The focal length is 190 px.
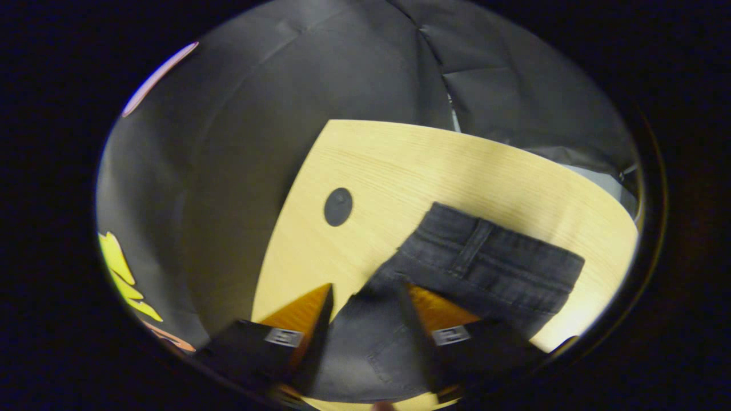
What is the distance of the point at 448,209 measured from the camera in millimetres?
156

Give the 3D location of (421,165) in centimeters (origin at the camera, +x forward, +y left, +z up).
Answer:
(18.8, -5.9, 5.5)

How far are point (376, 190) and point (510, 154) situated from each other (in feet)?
0.522

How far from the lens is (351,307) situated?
6.95 inches

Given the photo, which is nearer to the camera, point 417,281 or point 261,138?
point 417,281

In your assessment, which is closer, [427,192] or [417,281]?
[417,281]

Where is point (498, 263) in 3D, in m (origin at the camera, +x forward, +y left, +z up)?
(0.112, -0.105, -0.048)

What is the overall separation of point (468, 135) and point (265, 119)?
0.979ft

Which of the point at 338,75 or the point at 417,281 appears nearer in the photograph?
the point at 417,281

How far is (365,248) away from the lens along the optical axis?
21.2cm

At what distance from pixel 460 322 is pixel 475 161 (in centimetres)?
15.5

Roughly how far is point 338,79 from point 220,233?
1.302 ft

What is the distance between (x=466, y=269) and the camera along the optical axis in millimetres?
126

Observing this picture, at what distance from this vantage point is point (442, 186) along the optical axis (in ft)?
0.552

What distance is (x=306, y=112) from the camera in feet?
0.927

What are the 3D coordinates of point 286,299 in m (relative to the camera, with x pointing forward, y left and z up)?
(0.299, 0.161, -0.203)

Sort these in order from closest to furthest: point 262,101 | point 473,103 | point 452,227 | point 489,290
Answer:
1. point 489,290
2. point 452,227
3. point 262,101
4. point 473,103

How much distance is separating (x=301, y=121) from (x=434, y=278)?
34.5cm

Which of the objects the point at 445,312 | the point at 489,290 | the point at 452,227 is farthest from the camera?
the point at 452,227

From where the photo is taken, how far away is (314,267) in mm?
263

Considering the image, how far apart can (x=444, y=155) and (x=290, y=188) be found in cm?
29.6

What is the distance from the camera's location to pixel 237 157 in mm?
233

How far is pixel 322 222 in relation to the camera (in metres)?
0.270
